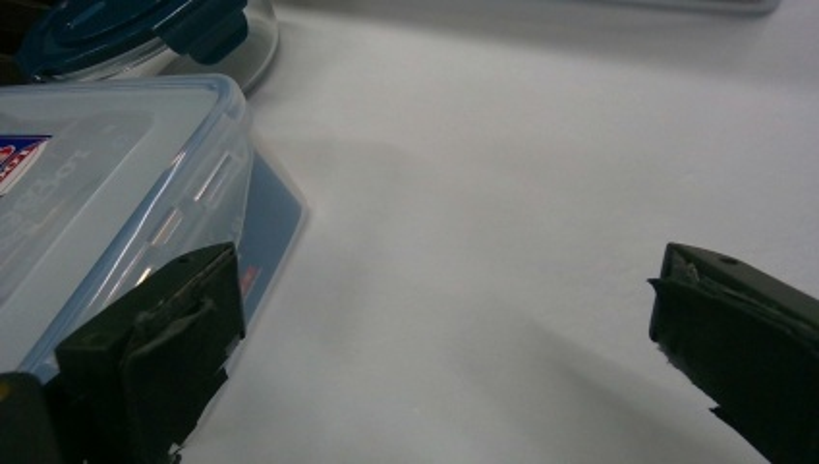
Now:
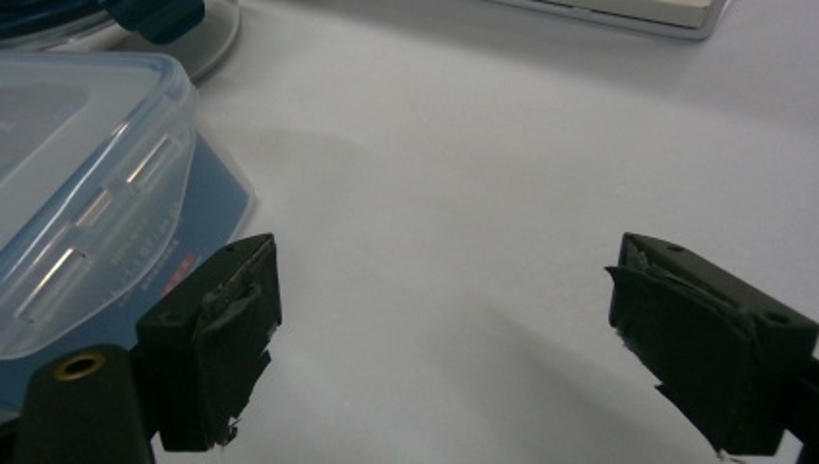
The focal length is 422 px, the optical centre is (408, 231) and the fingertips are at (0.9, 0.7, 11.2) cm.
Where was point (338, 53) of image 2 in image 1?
[377, 59]
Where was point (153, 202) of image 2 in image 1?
[218, 218]
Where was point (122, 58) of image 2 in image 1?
[179, 81]
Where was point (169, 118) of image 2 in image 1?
[228, 136]
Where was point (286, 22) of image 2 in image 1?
[323, 32]
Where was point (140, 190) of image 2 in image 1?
[206, 207]
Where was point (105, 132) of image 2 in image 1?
[171, 153]
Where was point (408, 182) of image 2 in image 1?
[457, 186]
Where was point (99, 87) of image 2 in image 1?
[162, 110]
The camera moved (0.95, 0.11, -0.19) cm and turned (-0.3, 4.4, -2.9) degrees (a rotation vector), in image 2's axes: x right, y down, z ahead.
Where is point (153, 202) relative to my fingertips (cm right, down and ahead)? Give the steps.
Match in image 1: (218, 218)
Lens distortion: small
Corrected for the turn = (218, 218) rotated by (0.3, -4.4, 2.9) degrees = (179, 204)
Parallax in x = 179 - 153 = 26 px
Pixels from centre = 179 - 408 = -229 px
Depth = (focal length · move right - pixels from centre · move ahead) / parallax = (422 · 0.95 - (-229) · (-0.19)) / 26 = (400.9 - 43.51) / 26 = 357.39 / 26 = 13.7 cm
Right of the camera = (x - centre x) · depth / focal length = (153 - 408) · 13.7 / 422 = -8.3 cm
Down from the camera = (y - centre y) · depth / focal length = (202 - 231) · 13.7 / 422 = -0.9 cm
From the fingertips = (right, down, depth) - fingertips = (-8.3, -0.9, 13.7) - (0.9, 0.7, 11.2) = (-9.2, -1.6, 2.5) cm
Would closing now pinch that exact spot? no
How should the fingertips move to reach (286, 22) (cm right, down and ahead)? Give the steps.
Match in image 1: (323, 32)
Lens distortion: small
Corrected for the turn = (323, 32) rotated by (0.3, -4.4, 2.9) degrees = (299, 21)
Parallax in x = 299 - 286 = 13 px
Pixels from centre = 299 - 408 = -109 px
Depth = (focal length · move right - pixels from centre · move ahead) / parallax = (422 · 0.95 - (-109) · (-0.19)) / 13 = (400.9 - 20.71) / 13 = 380.19 / 13 = 29.2 cm
Right of the camera ≈ -8.5 cm
Down from the camera ≈ -14.6 cm
From the fingertips = (right, down, depth) - fingertips = (-8.5, -14.6, 29.2) - (0.9, 0.7, 11.2) = (-9.4, -15.3, 18.0) cm
Would closing now pinch that exact spot? no
